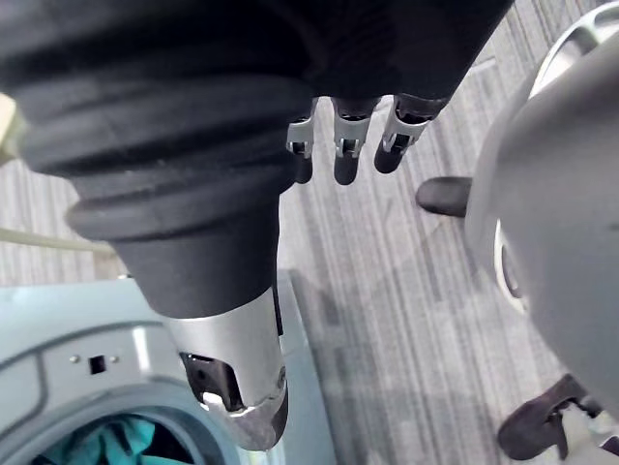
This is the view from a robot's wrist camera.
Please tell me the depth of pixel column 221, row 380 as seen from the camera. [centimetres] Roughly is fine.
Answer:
About 7 cm
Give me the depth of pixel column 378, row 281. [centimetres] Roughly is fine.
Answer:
About 59 cm
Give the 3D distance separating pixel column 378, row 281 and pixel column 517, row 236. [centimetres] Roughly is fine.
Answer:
About 44 cm
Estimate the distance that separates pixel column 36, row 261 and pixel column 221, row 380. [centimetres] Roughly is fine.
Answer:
About 152 cm
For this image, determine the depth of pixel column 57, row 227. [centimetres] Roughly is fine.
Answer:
About 82 cm
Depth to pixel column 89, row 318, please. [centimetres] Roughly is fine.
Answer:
About 28 cm
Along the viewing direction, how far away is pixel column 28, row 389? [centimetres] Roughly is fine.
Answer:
About 23 cm
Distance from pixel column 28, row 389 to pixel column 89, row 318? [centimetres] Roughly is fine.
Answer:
About 7 cm
